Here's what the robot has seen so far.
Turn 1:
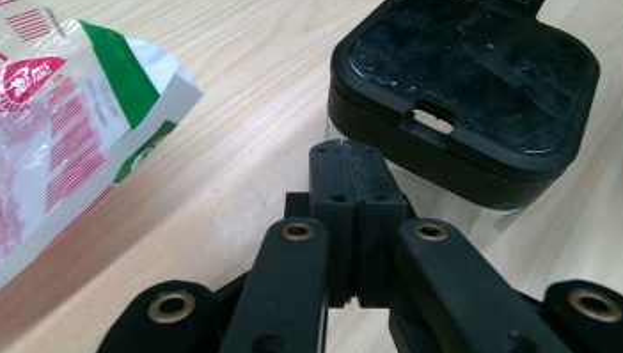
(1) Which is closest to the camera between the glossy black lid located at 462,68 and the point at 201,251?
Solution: glossy black lid located at 462,68
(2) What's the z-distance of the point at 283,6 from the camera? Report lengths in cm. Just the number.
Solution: 28.9
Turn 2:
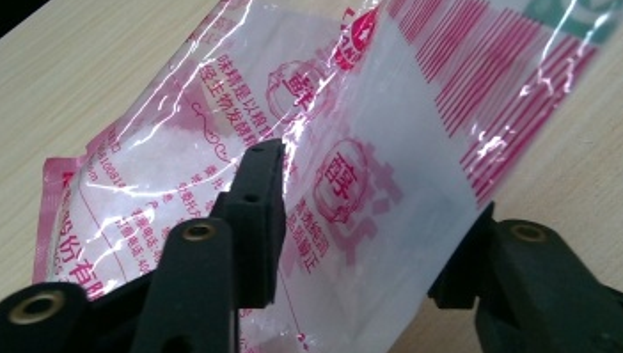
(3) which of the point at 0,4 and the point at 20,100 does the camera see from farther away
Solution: point at 0,4
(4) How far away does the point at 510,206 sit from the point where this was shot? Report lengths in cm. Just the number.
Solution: 12.4
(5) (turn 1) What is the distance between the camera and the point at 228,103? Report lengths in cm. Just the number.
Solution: 22.5
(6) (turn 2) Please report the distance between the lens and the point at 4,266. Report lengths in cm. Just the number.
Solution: 19.9
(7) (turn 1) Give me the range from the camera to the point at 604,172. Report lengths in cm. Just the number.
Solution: 21.0
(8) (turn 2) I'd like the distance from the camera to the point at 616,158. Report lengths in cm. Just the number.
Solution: 11.9
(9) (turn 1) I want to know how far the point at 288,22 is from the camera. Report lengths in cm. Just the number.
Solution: 27.7
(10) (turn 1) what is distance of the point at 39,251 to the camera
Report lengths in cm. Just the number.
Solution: 10.5
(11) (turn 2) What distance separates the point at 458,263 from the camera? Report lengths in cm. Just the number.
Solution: 7.6
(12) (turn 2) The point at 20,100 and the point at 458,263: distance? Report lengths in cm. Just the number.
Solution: 32.5
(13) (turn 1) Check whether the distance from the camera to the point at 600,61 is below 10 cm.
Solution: no
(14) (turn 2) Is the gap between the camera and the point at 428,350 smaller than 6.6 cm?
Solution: no
